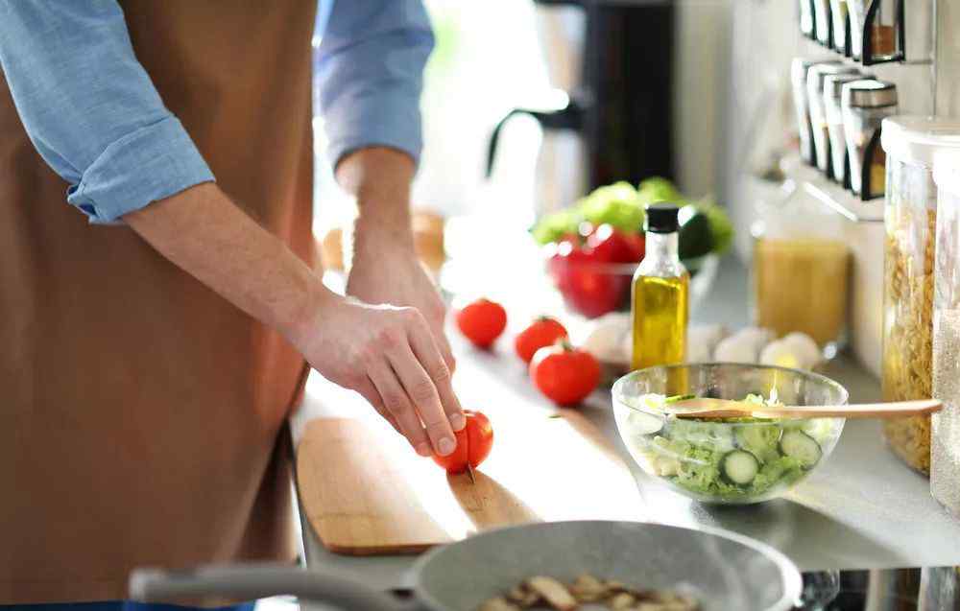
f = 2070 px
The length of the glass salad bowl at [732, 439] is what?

20 cm

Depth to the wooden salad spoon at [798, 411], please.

182 cm

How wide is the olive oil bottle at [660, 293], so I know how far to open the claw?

6 cm

